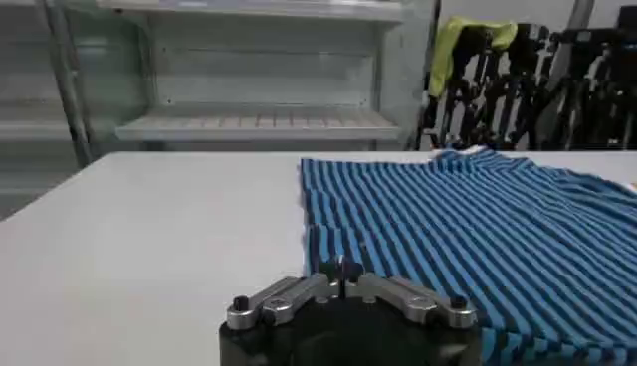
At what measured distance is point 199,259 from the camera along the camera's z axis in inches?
12.65

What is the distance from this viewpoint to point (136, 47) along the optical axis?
3.909 ft

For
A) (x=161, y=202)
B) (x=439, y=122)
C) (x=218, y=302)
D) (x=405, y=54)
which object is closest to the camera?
(x=218, y=302)

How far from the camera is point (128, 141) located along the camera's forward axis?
1.097 m

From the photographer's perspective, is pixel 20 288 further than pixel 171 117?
No

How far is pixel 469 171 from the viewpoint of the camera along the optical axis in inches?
22.46

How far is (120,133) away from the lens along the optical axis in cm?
99.9

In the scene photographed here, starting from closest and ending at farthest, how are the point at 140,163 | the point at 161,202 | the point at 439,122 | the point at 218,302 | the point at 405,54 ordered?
the point at 218,302 < the point at 161,202 < the point at 140,163 < the point at 405,54 < the point at 439,122

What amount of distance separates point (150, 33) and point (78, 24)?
1.355ft

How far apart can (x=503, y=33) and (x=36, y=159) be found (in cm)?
182.5

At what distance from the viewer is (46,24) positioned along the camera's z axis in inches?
30.56

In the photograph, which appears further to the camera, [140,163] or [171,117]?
[171,117]

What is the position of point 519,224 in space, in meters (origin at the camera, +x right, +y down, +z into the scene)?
(0.250, 0.047, 0.409)

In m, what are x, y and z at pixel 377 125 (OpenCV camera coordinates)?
(0.201, -0.212, 1.138)

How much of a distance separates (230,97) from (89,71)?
1.741 feet

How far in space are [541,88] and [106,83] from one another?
1673 millimetres

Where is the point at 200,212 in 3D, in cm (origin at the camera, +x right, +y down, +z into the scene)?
(-14.8, 3.1, 40.9)

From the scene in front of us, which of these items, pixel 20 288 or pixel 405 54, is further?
pixel 405 54

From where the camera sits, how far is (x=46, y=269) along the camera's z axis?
299 millimetres

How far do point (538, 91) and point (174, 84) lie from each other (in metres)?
1.531

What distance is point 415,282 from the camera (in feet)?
0.966

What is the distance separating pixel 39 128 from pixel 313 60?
935mm

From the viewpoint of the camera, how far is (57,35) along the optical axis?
79.0 centimetres
